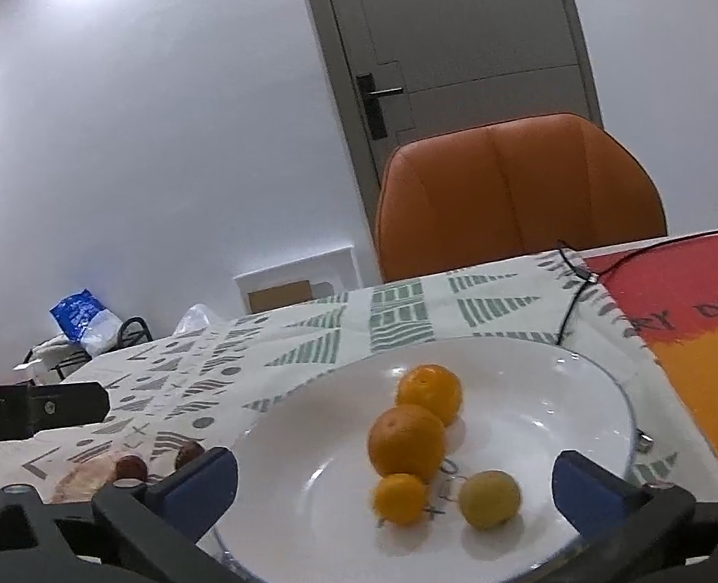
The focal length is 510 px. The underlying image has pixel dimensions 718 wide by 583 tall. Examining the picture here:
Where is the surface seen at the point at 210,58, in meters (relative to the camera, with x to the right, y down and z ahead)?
(-0.550, -0.859, 1.694)

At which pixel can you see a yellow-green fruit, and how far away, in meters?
(490,500), 0.201 meters

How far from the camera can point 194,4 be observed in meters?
1.631

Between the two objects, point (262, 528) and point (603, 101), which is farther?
point (603, 101)

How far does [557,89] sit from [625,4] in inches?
18.98

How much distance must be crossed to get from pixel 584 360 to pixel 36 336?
2.539 metres

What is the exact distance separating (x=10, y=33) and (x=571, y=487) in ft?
8.543

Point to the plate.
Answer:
(550, 538)

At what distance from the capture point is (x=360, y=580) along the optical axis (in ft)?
0.638

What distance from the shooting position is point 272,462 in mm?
274

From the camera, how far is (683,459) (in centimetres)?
19.9

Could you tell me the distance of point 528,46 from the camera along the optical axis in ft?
5.119

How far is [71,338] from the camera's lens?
1854 millimetres

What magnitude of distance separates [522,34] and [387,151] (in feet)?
2.097

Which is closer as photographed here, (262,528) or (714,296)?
(262,528)

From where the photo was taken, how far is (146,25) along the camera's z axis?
65.63 inches

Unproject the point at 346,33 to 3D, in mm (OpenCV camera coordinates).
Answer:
(-54, -895, 1623)

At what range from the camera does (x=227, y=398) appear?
418mm

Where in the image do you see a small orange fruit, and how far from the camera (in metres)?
(400, 498), 0.219 metres

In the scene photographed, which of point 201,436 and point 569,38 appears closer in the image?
point 201,436

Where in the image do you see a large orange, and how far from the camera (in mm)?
(407, 441), 240 mm
